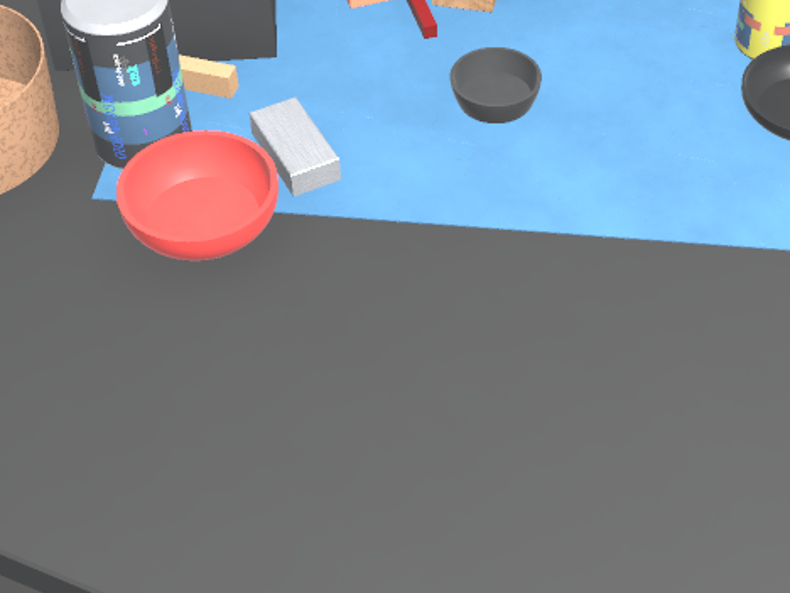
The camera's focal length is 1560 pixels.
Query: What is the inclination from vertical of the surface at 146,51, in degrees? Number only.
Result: 0
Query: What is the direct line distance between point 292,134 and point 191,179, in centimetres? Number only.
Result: 7.3
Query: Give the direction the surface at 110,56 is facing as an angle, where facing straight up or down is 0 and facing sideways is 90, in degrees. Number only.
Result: 90
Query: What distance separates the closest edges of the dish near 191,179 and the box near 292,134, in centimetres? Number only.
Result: 1.0
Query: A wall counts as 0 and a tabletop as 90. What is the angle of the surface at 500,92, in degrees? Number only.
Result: 90
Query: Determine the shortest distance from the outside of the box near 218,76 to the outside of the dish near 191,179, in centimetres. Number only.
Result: 6.9
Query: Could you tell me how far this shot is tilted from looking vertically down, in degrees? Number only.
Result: 42
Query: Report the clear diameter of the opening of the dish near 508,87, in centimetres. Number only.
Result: 5.9
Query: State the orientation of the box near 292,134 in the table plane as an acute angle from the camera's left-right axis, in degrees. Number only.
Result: 64
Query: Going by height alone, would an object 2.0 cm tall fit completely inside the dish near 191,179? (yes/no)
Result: yes
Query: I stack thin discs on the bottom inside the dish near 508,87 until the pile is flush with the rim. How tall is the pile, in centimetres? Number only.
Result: 1.7
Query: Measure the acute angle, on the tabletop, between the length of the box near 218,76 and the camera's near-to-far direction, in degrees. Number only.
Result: 69
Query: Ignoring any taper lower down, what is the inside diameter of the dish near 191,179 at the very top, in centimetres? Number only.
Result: 9.3
